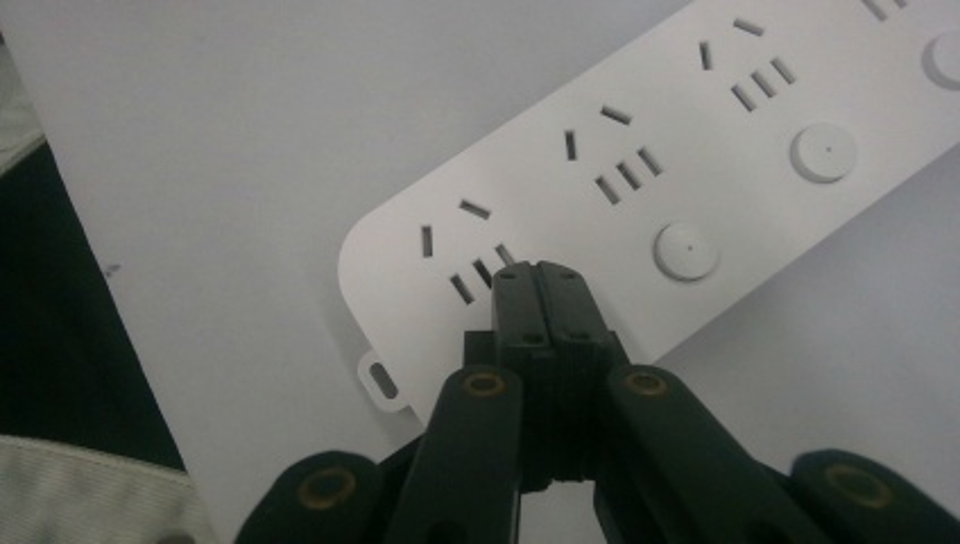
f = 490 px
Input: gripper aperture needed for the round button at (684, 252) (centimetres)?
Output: 1.4 centimetres
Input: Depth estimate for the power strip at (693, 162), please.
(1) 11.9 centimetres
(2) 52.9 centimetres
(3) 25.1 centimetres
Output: 1
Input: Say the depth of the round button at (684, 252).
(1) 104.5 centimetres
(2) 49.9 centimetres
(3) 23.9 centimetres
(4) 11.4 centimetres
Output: 4
